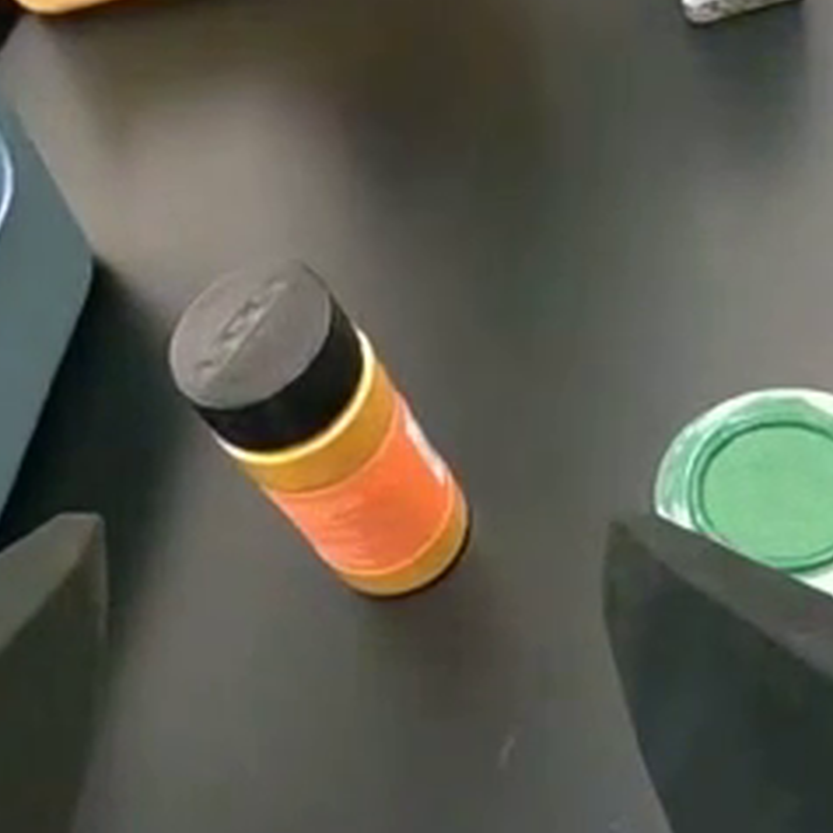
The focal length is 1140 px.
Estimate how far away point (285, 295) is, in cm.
28.1
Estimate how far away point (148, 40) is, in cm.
57.9
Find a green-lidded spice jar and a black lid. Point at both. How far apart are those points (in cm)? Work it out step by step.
Green-lidded spice jar: at (785, 474), depth ≈ 20.5 cm
Black lid: at (264, 351), depth ≈ 27.4 cm
Gap across the image ≈ 9.7 cm
Depth gap = 27.4 - 20.5 = 6.9 cm
Total distance = √(gap across the image² + depth gap²) = √(9.7² + 6.9²) = 11.9 cm
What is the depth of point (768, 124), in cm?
38.6
